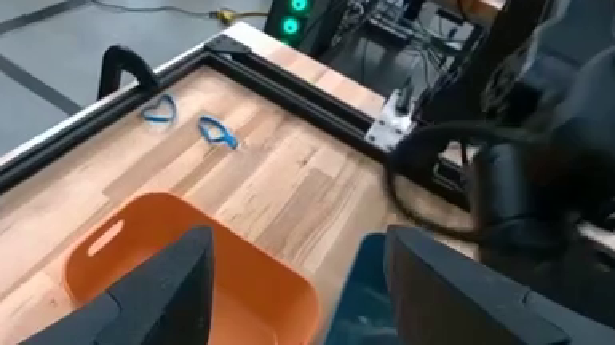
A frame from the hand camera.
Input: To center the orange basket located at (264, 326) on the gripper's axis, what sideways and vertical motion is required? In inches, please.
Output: Shift 0.2 inches to the left and 10.9 inches down.
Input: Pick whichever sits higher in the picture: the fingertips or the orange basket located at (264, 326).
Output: In the picture, the fingertips appear higher than the orange basket located at (264, 326).
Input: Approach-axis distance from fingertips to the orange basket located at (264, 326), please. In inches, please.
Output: 13.1 inches along the approach axis.
